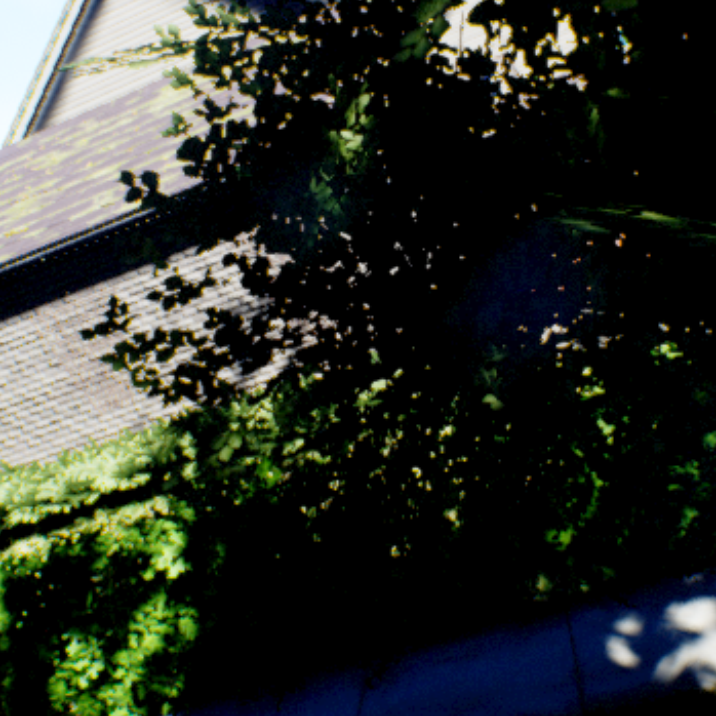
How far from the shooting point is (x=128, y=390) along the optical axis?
408 inches

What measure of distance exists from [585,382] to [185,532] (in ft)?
15.3

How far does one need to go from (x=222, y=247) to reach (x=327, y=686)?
5688mm

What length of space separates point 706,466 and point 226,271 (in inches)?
320

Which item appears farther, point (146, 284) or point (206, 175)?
point (146, 284)

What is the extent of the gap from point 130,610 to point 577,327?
5352 mm

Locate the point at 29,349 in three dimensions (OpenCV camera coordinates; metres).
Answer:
(-4.95, -0.24, 10.48)

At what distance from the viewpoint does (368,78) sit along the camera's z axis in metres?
1.91

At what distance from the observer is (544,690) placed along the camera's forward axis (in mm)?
5135

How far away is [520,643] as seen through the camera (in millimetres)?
5680

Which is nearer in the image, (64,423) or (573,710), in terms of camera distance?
(573,710)

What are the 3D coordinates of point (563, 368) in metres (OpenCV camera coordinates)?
(0.47, 0.01, 1.48)

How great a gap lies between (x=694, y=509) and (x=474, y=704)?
2.21 m

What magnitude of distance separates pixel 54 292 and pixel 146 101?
3745 mm

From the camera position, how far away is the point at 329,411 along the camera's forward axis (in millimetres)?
8883

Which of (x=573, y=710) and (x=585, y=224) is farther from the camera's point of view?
(x=573, y=710)

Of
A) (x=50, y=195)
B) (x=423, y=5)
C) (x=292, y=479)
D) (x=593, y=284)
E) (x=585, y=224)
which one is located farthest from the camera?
(x=50, y=195)

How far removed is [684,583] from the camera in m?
5.47

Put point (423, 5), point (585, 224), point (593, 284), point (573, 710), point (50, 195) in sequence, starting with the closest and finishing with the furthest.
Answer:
point (585, 224) < point (423, 5) < point (593, 284) < point (573, 710) < point (50, 195)

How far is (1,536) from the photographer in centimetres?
1082

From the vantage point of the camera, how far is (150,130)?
34.5 feet

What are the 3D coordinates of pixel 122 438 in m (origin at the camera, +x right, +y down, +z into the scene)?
(-3.44, 1.06, 10.31)

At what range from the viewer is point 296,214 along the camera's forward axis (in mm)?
2017
